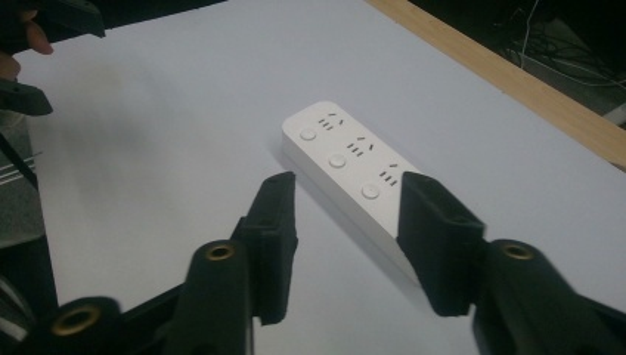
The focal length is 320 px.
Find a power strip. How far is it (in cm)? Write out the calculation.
Position in the image: (353, 166)
Edges: (342, 210), (397, 154)
Apparent span = sqrt((397 - 342)^2 + (210 - 154)^2) = 78 px
True span: about 7.1 cm
Distance = focal length * true span / apparent span = 320 * 7.1 / 78 = 29.1 cm
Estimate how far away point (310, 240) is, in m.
0.274
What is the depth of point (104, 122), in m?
0.350
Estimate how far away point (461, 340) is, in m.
0.231
